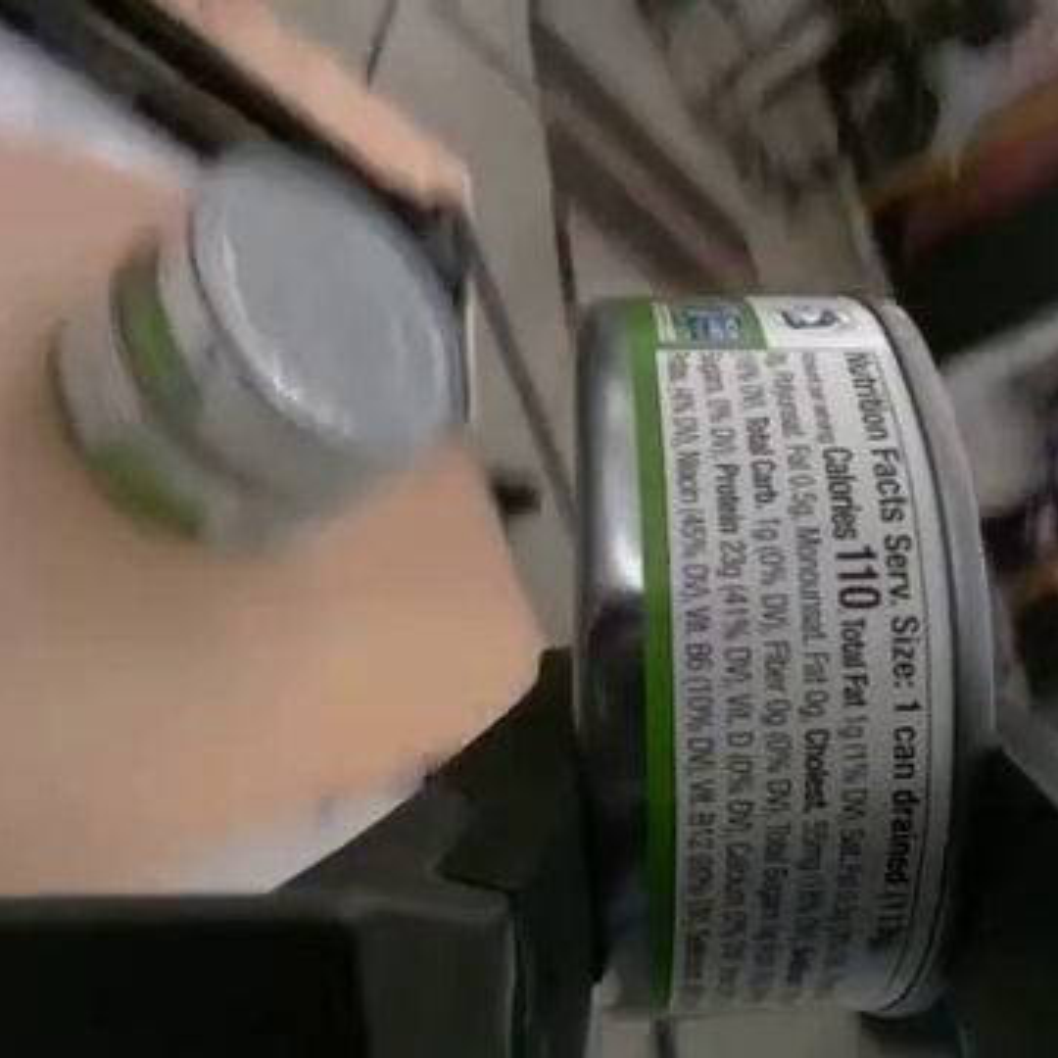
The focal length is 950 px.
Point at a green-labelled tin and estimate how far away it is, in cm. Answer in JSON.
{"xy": [771, 633], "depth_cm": 8.0}
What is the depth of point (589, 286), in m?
2.601
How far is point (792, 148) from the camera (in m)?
4.861
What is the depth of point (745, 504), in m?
0.083
